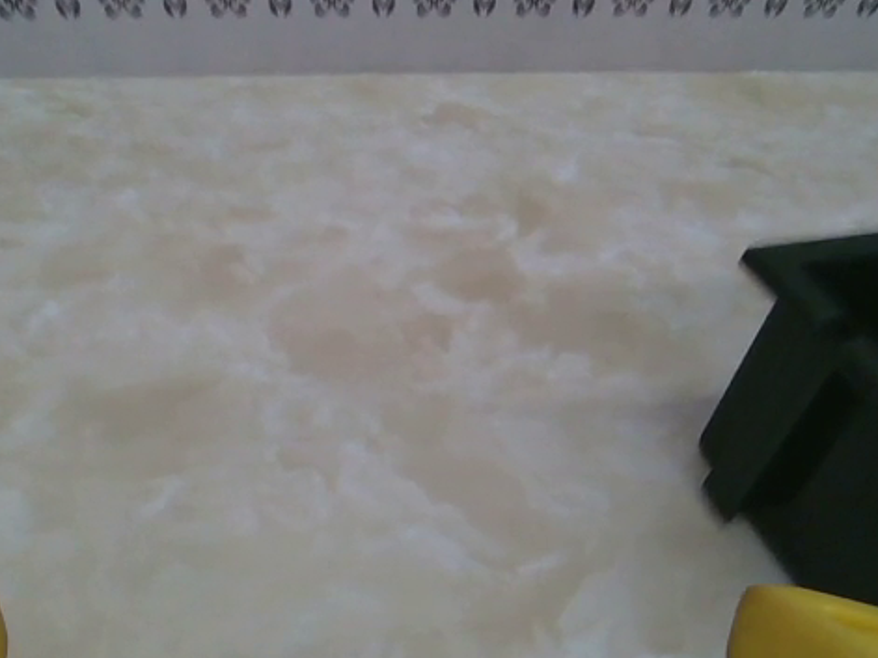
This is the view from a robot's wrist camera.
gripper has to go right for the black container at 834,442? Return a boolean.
true
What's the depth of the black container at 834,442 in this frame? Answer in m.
roughly 0.186 metres
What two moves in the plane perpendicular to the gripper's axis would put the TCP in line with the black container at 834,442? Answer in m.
0.120 metres right / 0.031 metres down
